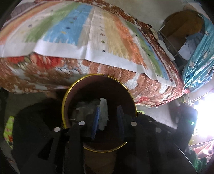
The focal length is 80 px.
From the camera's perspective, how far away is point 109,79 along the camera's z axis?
292 millimetres

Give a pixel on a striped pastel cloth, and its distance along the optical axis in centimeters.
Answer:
(93, 33), 26.6 centimeters

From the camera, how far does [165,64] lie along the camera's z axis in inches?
23.45

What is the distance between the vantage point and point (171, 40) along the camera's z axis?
84.9 cm

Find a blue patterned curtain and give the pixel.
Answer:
[197,60]

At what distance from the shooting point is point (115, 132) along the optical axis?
303 mm

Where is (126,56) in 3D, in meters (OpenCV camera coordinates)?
(0.069, -0.120, 0.288)

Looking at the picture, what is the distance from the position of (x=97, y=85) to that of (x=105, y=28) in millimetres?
303

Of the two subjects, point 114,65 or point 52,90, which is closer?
point 114,65

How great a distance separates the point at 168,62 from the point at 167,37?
0.704 metres

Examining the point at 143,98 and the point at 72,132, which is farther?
the point at 143,98

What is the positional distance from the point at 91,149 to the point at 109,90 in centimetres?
23.6

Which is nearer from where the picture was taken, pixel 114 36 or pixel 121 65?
pixel 121 65

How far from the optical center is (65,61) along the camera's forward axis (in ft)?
0.648

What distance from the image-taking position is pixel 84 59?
21.0 centimetres

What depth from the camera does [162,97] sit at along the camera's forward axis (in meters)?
0.518

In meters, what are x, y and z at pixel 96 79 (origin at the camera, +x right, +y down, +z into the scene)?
(-0.040, -0.032, 0.278)

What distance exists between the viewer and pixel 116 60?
0.851ft

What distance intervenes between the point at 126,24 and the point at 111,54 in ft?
2.256

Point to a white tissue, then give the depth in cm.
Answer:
[104, 113], 36.2 cm
